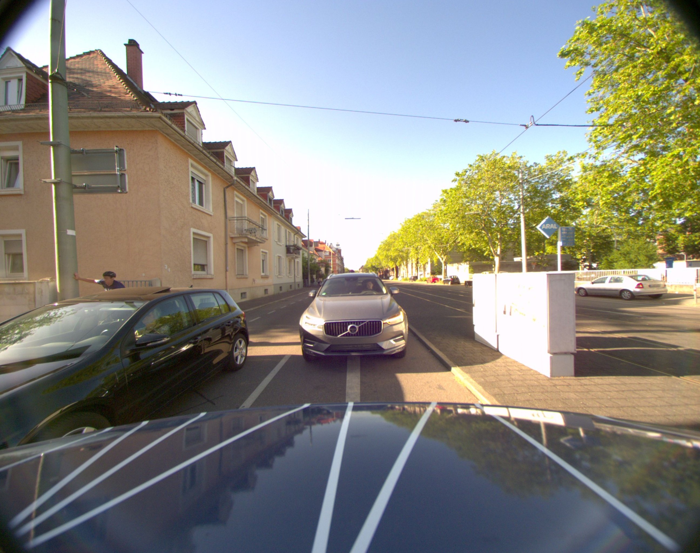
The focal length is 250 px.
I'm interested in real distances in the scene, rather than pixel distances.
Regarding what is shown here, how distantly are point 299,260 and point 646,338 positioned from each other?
30.9 m

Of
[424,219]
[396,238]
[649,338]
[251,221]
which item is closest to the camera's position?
[649,338]

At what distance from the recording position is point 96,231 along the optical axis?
30.1 feet

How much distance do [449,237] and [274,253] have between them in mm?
25363

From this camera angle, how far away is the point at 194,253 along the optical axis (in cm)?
1155

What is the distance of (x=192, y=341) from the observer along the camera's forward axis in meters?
3.17

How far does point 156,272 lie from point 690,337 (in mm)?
15469

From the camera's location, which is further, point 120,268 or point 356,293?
point 120,268

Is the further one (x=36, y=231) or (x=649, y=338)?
(x=36, y=231)

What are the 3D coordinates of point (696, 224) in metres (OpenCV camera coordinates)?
(56.08, -8.83, 39.94)

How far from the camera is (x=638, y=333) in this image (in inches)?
235

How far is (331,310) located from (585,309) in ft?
37.2

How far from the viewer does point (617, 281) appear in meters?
14.6

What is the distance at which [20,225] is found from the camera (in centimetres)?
921

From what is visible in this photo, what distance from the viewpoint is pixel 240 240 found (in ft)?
48.7

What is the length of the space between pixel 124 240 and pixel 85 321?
897cm

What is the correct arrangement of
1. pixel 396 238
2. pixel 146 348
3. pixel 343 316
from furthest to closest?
pixel 396 238
pixel 343 316
pixel 146 348

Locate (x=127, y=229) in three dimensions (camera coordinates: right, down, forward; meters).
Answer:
(-8.38, -1.87, 9.20)

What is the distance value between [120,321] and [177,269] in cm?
900

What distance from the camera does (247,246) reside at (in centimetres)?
1683

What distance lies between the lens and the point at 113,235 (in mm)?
9196

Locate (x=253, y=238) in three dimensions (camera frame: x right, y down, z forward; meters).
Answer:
(-6.14, -2.53, 15.41)
